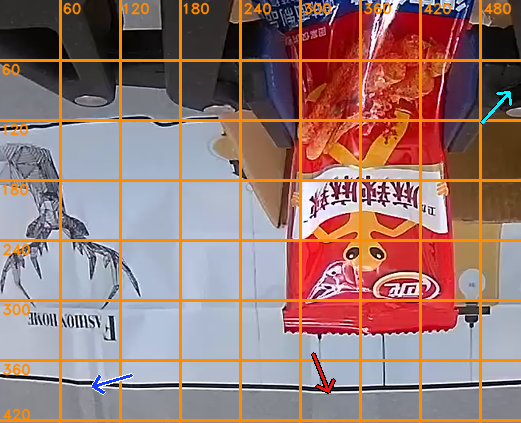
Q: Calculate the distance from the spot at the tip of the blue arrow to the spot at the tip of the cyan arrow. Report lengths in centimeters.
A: 64.9 centimetres.
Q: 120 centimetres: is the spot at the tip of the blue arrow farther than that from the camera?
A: No.
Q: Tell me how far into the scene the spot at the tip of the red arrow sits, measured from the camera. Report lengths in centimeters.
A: 60.6 centimetres.
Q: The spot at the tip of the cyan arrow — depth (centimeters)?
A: 9.5 centimetres.
